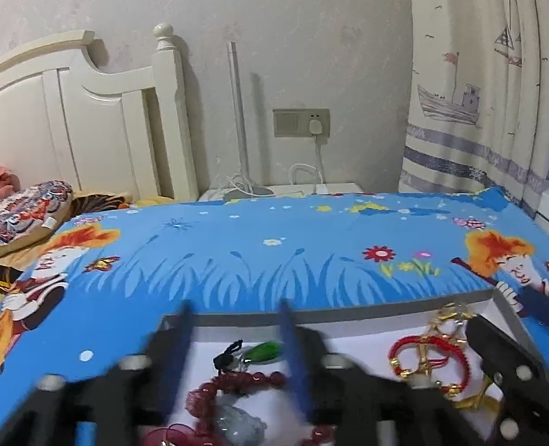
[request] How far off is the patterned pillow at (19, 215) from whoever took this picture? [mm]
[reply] ~507 mm
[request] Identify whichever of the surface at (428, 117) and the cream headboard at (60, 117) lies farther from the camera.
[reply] the cream headboard at (60, 117)
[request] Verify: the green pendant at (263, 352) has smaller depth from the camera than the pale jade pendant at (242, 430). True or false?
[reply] false
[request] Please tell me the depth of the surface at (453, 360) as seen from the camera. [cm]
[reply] ~17.5 cm
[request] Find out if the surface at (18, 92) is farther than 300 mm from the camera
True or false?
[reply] true
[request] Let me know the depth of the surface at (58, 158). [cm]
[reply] ~81.7 cm
